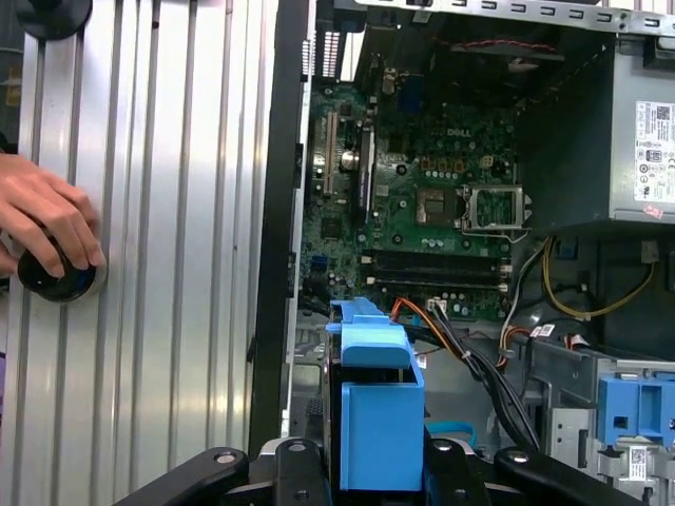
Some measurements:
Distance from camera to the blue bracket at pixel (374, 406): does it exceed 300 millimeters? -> no
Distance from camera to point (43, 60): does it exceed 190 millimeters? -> yes
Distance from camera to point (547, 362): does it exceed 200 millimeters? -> yes
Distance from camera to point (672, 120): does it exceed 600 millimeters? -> no
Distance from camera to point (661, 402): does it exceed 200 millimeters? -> yes
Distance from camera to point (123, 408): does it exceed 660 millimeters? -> no
